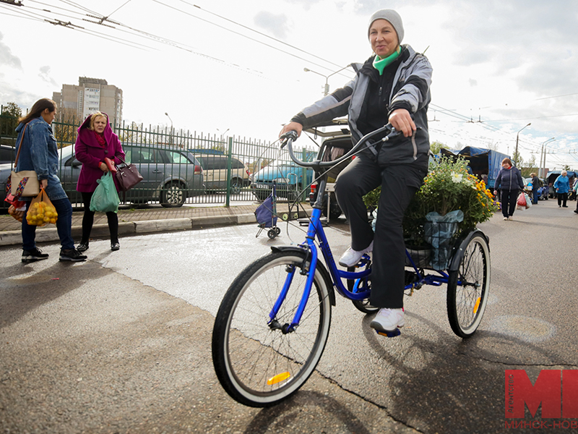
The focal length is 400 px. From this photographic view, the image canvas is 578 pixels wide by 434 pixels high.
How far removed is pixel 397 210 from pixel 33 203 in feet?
14.4

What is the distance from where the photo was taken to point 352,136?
2741 mm

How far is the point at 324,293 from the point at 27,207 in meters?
4.35

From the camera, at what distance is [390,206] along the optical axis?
234cm

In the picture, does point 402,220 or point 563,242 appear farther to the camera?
point 563,242

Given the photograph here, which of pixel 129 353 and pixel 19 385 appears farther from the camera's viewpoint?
pixel 129 353

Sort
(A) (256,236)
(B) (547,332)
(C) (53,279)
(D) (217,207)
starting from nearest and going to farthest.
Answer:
(B) (547,332), (C) (53,279), (A) (256,236), (D) (217,207)

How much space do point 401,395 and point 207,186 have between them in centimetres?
996

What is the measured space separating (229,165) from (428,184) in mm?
9312

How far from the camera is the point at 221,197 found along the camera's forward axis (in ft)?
39.3

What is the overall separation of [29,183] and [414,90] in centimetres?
455

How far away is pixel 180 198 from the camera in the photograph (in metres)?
11.0

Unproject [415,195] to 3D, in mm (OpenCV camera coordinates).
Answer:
(872, -147, 2740)

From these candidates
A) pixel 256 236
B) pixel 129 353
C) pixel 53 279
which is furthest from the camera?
pixel 256 236

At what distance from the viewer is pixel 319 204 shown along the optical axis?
2.29 metres

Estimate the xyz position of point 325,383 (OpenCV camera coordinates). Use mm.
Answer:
(203, 924, 2202)

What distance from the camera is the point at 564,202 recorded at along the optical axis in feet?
67.9

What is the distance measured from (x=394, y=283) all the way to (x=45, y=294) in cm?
316

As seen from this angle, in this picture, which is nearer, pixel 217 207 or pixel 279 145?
pixel 279 145

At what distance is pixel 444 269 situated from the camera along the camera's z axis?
2658mm

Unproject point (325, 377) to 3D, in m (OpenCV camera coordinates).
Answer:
(0.21, 0.91, 2.27)

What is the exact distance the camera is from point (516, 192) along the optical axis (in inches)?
494

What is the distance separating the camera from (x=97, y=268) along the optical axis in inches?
184
